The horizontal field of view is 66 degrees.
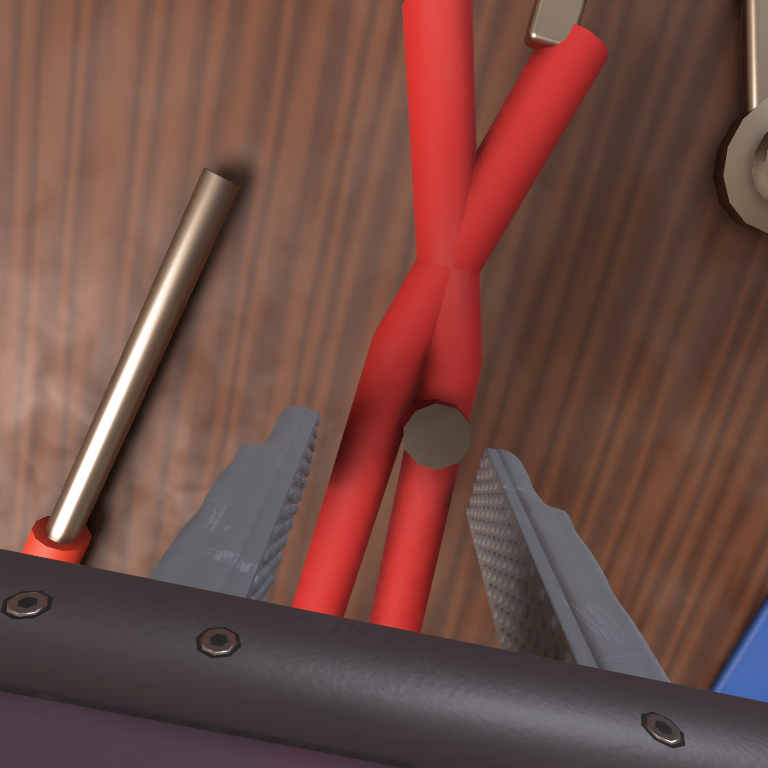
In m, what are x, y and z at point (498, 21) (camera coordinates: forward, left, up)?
(0.228, -0.045, 0.142)

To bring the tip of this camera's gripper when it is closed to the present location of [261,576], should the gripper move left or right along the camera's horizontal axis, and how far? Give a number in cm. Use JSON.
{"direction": "left", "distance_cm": 2.4}

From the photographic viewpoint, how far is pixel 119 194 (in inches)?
9.75

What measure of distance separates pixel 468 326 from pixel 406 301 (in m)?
0.019

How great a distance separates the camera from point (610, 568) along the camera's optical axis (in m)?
0.289

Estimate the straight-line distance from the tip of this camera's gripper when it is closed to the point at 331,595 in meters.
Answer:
0.047

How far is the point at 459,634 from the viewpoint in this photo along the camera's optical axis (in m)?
0.301

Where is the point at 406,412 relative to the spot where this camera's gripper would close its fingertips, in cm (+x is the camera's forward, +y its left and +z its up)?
(-1.1, -0.3, 1.7)

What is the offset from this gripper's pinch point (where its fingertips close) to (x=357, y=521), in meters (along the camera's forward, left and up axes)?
(-0.005, 0.012, -0.017)

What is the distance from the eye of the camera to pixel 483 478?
6.90 inches

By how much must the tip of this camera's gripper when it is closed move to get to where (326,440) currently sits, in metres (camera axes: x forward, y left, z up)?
(0.091, 0.030, -0.001)

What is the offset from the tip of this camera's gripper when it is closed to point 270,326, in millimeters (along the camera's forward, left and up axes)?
(77, 54, 51)

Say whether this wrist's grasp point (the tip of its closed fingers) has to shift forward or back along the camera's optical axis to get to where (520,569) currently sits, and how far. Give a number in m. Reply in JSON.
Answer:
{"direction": "back", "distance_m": 0.060}

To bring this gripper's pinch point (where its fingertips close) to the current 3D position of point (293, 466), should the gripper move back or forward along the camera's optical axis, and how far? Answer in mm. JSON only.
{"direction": "back", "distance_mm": 47}

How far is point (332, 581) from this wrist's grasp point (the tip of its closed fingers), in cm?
4.2

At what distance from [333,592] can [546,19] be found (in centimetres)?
17.1

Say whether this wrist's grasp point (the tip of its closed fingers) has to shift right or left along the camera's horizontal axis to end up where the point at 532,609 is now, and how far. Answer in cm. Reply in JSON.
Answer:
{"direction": "right", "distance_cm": 2.5}

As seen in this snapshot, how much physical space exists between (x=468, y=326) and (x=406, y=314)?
0.018 m

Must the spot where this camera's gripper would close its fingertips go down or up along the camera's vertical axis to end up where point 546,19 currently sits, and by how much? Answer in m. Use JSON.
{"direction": "up", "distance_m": 0.115}

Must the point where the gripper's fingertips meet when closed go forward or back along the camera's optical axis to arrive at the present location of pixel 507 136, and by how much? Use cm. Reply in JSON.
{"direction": "back", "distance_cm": 3.3}
